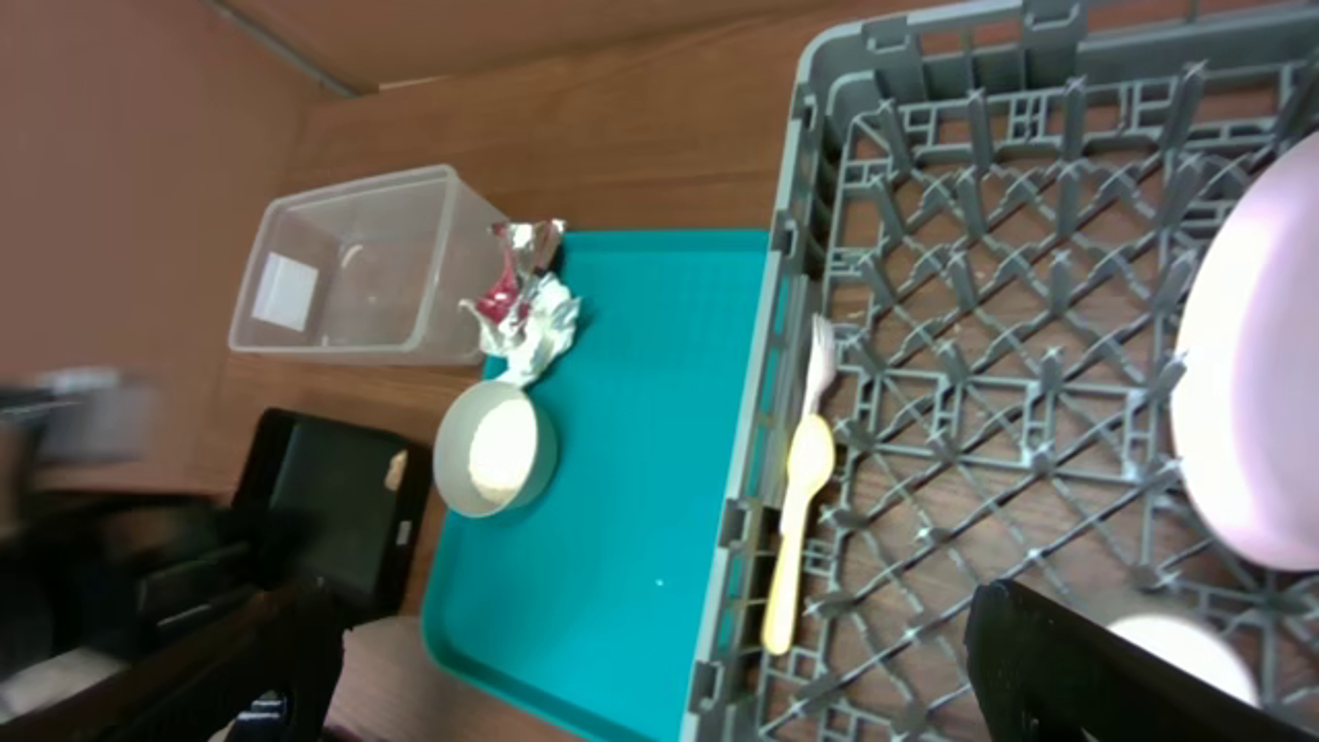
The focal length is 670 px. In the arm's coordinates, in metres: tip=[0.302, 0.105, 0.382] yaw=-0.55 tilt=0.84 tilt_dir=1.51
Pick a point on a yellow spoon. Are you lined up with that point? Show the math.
Yellow spoon: pixel (813, 440)
Where the gripper would land if lowered straight down: (939, 578)
Error right in the image ≈ -0.064 m
Error up in the image ≈ 0.087 m
Image right, in the arm's axes = (cos(yaw), sin(yaw)) = (cos(-0.55), sin(-0.55)) = (0.853, -0.523)
Image up, in the arm's axes = (-sin(yaw), cos(yaw)) = (0.523, 0.853)
Move = error right × image right + error up × image up = -0.064 × (0.853, -0.523) + 0.087 × (0.523, 0.853) = (-0.009, 0.108) m
New position = tip + move = (0.302, 0.105) + (-0.009, 0.108) = (0.293, 0.213) m
Length of the move = √((-0.009)² + 0.108²) = 0.108 m
Lined up (within 0.02 m)? 0.108 ≥ 0.02, so no
